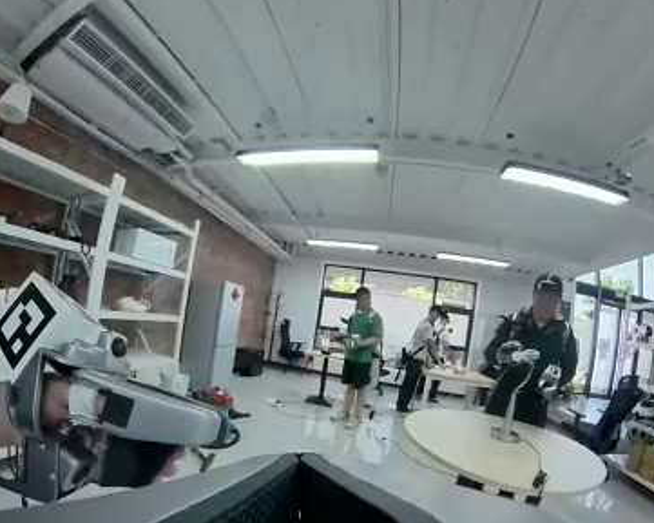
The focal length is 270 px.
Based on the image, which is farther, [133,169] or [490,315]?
[490,315]

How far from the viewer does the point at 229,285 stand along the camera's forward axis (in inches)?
131.33

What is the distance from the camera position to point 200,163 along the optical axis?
2751 mm

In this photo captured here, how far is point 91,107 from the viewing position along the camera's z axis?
5.254ft

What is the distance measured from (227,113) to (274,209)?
2149mm

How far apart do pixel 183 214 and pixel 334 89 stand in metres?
2.35

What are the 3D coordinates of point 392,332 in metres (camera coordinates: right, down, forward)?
(1.287, 1.344, 5.139)

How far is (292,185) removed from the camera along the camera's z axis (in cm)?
354.5

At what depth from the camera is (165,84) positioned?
186.7cm

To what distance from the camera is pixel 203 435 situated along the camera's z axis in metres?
0.14

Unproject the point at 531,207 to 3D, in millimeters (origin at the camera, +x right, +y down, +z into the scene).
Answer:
(2379, -720, 2884)

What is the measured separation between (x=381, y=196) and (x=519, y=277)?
3624mm

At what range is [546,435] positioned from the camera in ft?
3.63

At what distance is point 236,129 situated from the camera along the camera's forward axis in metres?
2.51

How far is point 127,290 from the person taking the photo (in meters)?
2.37

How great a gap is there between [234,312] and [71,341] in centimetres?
356.1

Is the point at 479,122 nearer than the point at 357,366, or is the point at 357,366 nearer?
the point at 479,122

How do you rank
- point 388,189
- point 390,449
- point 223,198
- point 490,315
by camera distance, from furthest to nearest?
1. point 490,315
2. point 223,198
3. point 388,189
4. point 390,449

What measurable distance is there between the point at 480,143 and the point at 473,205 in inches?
46.00

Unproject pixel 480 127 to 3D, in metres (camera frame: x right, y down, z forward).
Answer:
(1.224, -1.108, 2.035)

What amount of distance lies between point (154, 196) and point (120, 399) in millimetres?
3260

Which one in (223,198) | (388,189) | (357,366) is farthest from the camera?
(223,198)

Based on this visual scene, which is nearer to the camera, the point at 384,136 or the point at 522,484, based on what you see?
the point at 522,484
